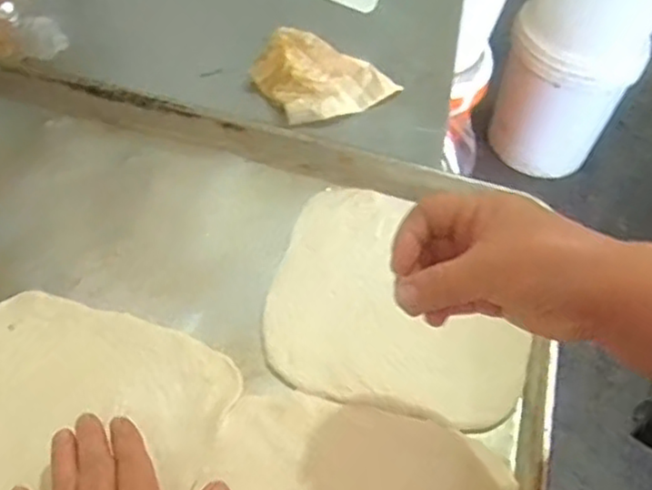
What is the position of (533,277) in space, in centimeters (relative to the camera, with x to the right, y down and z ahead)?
(10.3, 1.6, 34.9)

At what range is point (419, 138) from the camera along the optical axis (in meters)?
0.721

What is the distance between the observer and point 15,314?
1.566 feet

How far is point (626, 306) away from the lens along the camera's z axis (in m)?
0.339

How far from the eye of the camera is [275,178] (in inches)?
22.72

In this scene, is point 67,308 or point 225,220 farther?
point 225,220

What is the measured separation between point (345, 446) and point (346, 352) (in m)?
0.068

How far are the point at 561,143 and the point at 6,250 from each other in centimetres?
149.0

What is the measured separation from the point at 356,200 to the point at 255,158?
97 mm

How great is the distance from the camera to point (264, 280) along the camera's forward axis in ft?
1.698

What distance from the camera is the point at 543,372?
46.9 cm

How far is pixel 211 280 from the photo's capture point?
0.514 metres

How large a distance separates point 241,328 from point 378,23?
1.541 ft

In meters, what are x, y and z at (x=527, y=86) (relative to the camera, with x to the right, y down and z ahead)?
(0.470, -0.370, 1.628)

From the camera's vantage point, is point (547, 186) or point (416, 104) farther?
point (547, 186)

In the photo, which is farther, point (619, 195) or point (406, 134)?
point (619, 195)

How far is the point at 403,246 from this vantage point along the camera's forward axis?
0.380 metres

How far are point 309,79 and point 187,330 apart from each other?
33.3 cm

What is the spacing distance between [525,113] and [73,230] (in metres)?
1.375

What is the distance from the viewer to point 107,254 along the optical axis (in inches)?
20.48

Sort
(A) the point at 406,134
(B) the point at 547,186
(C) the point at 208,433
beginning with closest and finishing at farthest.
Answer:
(C) the point at 208,433
(A) the point at 406,134
(B) the point at 547,186

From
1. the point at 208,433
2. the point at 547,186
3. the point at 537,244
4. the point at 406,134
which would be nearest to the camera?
the point at 537,244

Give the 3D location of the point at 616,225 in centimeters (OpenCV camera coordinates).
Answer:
(77.5, -5.2, 186.7)
